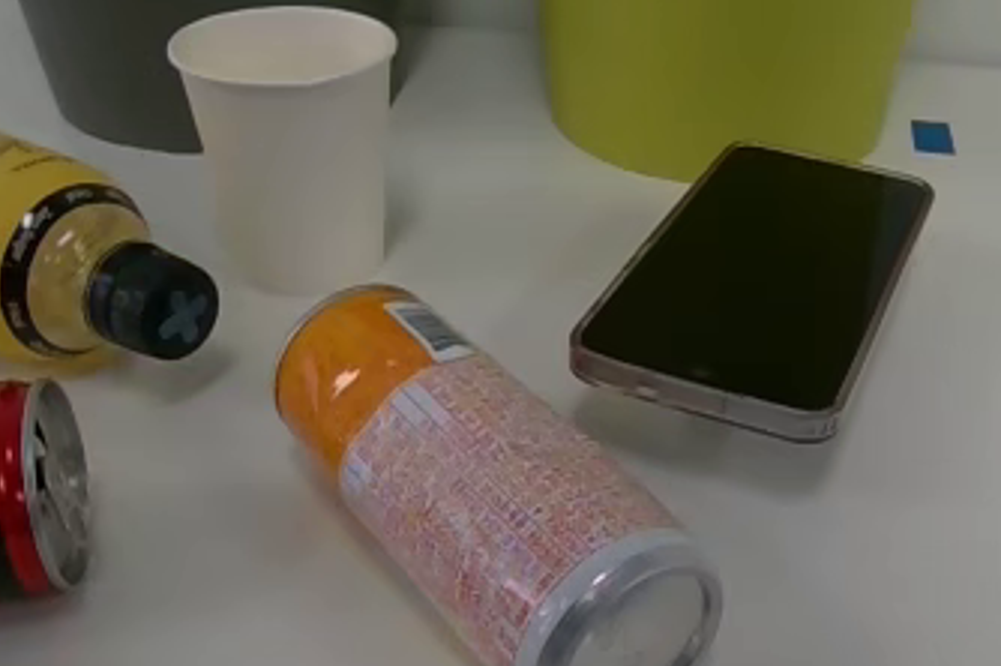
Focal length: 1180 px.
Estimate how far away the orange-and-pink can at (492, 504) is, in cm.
27.8
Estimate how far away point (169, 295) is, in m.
0.34
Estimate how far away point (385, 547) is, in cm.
28.8
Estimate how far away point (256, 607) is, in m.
0.30
